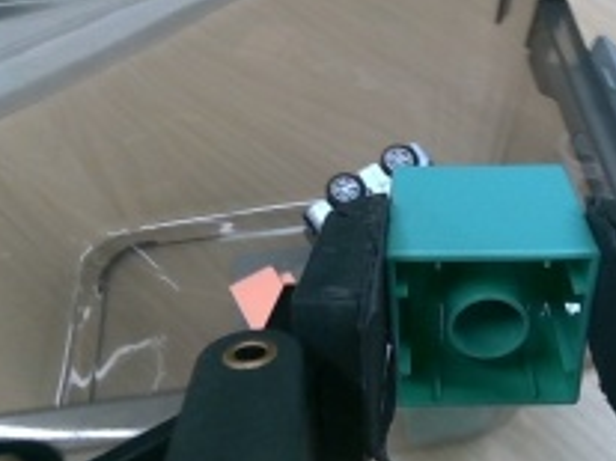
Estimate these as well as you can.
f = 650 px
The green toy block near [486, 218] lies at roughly 9.3 cm from the camera.
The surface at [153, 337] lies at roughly 30.8 cm from the camera.
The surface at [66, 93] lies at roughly 27.9 cm from the camera.
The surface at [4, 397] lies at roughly 30.5 cm from the camera.
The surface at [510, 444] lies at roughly 25.7 cm from the camera.
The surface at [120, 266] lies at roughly 33.1 cm from the camera.
